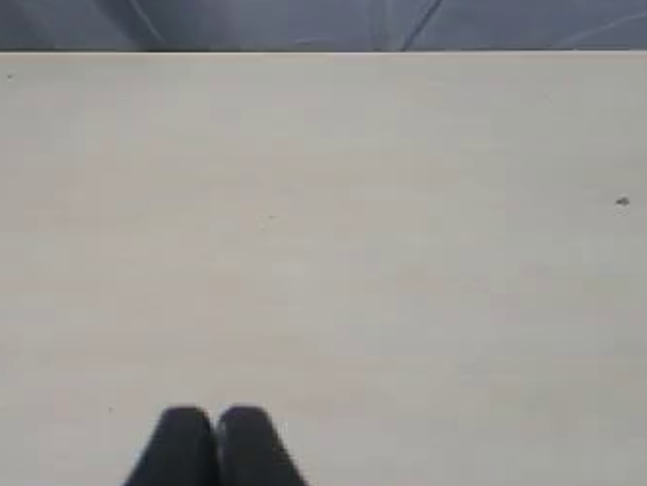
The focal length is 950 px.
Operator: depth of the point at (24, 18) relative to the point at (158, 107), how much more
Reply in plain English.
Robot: Roughly 0.317m farther from the camera.
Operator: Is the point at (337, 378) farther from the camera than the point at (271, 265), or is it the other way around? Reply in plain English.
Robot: the point at (271, 265)
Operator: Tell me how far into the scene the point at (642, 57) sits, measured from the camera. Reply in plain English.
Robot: The camera is 0.682m from the point at (642, 57).
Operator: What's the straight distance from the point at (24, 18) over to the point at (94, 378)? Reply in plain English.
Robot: 0.630m or so.
